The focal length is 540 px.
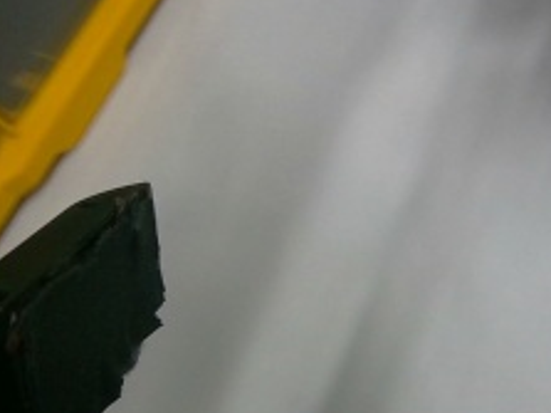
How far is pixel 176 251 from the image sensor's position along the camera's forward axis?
25.1 cm

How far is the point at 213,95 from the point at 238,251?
0.275 ft

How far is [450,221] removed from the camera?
0.764 feet

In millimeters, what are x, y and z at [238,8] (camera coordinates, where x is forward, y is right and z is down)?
(295, -19, -108)

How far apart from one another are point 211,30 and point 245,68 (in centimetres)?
3.2

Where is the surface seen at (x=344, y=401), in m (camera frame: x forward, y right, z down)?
(0.215, 0.028, 0.078)

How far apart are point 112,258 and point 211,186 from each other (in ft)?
0.59

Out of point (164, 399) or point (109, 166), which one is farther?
point (109, 166)

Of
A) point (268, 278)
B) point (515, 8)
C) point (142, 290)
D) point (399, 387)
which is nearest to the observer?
point (142, 290)

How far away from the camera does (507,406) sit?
203 mm

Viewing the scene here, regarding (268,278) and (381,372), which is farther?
(268,278)

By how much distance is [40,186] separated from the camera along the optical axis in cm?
27.4

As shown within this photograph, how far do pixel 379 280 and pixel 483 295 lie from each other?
4.4cm

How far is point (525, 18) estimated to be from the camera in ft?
0.86

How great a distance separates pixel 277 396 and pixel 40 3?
0.649 ft

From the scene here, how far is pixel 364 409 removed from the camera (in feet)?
0.70

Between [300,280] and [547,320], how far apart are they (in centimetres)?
10.5

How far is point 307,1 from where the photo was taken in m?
0.29

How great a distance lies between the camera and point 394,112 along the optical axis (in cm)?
25.7

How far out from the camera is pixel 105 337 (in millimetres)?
79

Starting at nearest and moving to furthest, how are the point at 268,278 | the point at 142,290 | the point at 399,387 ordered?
the point at 142,290, the point at 399,387, the point at 268,278

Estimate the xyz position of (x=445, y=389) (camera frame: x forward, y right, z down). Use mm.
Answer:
(209, 68, 73)

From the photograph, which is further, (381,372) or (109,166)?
(109,166)
